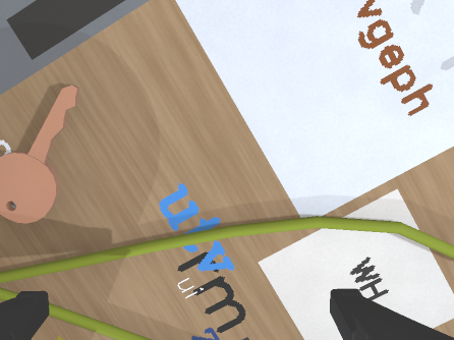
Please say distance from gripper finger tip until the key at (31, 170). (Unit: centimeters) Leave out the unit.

8.2

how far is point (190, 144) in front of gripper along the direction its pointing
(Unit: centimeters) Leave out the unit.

4.4

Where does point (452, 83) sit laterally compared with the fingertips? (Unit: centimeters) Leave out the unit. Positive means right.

9.3

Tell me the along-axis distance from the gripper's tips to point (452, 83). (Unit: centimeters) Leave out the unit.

4.0

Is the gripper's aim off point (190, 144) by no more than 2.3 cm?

no

